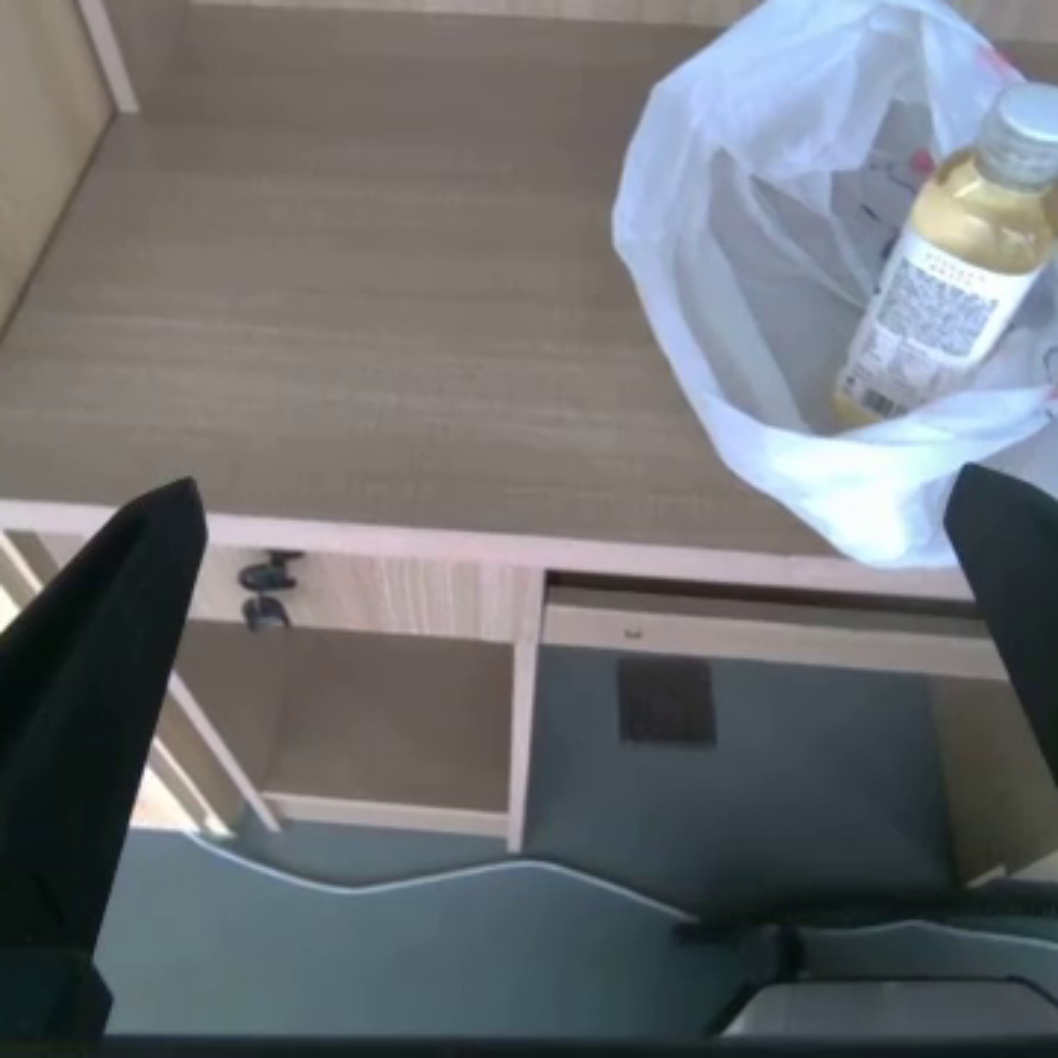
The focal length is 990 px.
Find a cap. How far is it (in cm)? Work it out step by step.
Location: (1041, 121)
Opposite edges: (1018, 184), (1050, 86)
Apparent size = √((1050 − 1018)² + (184 − 86)²) = 103 px
Physical size ≈ 4.0 cm
Distance = focal length × physical size ÷ apparent size = 990 × 4.0 ÷ 103 = 38.4 cm
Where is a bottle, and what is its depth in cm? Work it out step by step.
Location: (988, 221)
Opposite edges: (905, 226), (1022, 300)
Apparent size = √((1022 − 905)² + (300 − 226)²) = 138 px
Physical size ≈ 5.9 cm
Distance = focal length × physical size ÷ apparent size = 990 × 5.9 ÷ 138 = 42.3 cm
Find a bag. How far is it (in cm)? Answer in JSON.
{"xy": [812, 116], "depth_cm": 59.2}
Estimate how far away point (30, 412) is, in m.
0.521
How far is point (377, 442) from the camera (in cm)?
51.0
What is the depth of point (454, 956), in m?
1.028
